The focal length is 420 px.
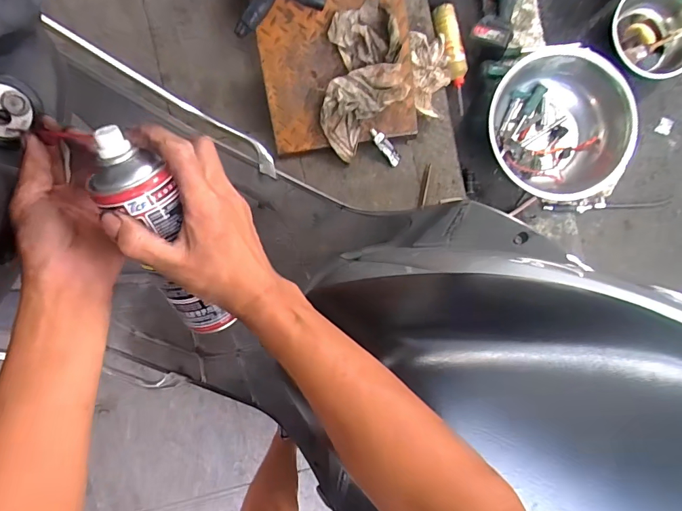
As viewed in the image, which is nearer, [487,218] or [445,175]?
[487,218]

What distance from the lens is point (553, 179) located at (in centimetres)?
112.6

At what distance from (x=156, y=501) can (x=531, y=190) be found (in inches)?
49.12

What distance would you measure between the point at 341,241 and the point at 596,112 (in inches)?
29.01

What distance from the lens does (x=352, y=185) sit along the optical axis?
1.060 metres

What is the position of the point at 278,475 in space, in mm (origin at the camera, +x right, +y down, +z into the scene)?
(-121, 428, 817)

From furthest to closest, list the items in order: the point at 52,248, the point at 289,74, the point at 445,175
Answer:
the point at 445,175 > the point at 289,74 > the point at 52,248

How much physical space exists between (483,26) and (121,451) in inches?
54.00

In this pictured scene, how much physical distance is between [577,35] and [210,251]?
49.46 inches

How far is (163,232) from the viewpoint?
1.007ft

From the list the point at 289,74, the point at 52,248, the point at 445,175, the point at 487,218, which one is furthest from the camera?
the point at 445,175

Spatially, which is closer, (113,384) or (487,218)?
(487,218)

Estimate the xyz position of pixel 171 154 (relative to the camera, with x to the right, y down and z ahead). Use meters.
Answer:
(-0.114, -0.068, 0.282)

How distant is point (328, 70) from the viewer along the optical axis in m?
0.983

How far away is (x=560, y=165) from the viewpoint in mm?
1125

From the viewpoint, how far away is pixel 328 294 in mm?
522

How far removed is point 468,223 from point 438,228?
60mm

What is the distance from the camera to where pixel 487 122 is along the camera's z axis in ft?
3.386

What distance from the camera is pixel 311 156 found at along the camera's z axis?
3.444 ft

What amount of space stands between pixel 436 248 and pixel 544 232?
0.564m

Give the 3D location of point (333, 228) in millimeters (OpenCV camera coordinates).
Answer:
(-14, -50, 778)

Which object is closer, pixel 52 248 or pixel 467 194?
pixel 52 248

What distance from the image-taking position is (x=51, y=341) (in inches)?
11.42
